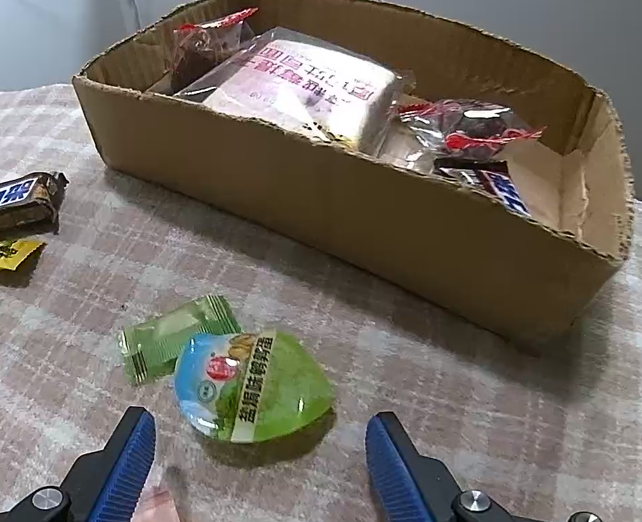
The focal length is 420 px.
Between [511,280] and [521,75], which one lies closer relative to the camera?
[511,280]

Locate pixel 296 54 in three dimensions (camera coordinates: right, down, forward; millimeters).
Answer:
(-9, -114, 211)

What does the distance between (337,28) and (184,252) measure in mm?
194

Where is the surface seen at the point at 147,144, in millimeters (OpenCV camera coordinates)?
(-79, -57, 179)

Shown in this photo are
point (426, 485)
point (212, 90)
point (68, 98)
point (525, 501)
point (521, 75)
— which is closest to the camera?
point (426, 485)

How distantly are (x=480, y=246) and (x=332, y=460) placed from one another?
0.086m

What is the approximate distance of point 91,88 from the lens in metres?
0.162

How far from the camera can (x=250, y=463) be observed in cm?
12.6

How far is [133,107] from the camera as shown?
159 millimetres

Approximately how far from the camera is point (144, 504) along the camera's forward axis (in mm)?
111

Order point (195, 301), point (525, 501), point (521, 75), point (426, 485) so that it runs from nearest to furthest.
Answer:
point (426, 485)
point (525, 501)
point (195, 301)
point (521, 75)

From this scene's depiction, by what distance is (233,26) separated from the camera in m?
0.206

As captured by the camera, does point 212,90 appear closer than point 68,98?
Yes

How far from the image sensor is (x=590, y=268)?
113mm

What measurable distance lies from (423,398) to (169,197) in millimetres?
153

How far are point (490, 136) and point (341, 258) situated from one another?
0.314 ft

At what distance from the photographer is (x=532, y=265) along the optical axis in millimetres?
125

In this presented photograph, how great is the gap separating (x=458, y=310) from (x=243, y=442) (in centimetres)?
9.8

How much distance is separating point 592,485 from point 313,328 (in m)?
0.134

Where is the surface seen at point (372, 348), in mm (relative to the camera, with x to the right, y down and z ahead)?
(20, 33, 157)

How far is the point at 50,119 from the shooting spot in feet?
0.852

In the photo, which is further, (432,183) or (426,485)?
(432,183)

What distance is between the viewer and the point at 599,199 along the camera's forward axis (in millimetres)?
161
